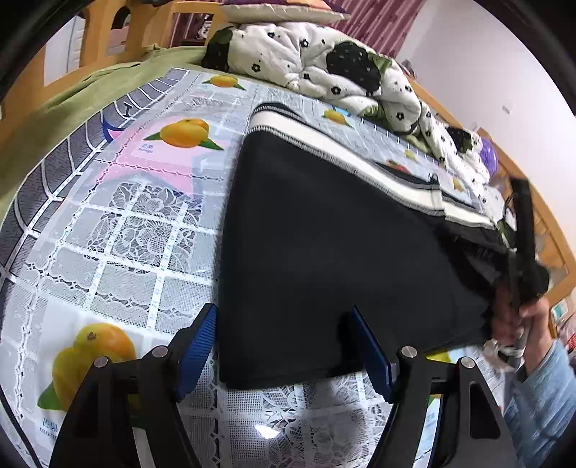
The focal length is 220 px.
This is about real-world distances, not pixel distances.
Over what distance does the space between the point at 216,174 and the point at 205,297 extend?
114 millimetres

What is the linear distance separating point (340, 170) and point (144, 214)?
17.7 centimetres

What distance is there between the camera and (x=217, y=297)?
0.119 meters

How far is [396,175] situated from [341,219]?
0.510ft

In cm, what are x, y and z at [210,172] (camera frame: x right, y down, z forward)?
(-6.6, -6.8, 18.0)

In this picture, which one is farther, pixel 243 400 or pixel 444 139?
pixel 444 139

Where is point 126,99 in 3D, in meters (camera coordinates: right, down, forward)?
(-0.219, -0.209, 0.194)

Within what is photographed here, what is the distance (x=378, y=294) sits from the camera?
0.150 metres

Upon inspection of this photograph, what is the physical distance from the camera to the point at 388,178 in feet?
0.807

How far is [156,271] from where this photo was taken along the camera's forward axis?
0.378 feet

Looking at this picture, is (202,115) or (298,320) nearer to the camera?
(298,320)

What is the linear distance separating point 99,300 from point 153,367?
65mm

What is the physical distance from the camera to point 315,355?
0.110 meters

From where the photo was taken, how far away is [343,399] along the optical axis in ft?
0.346

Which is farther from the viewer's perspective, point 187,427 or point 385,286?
point 385,286

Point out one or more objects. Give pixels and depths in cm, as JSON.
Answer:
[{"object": "flowered white quilt", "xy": [323, 61], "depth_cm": 41.5}, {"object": "white striped waistband", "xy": [347, 161], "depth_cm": 21.5}]

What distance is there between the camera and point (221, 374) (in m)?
0.094

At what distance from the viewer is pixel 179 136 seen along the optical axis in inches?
7.71
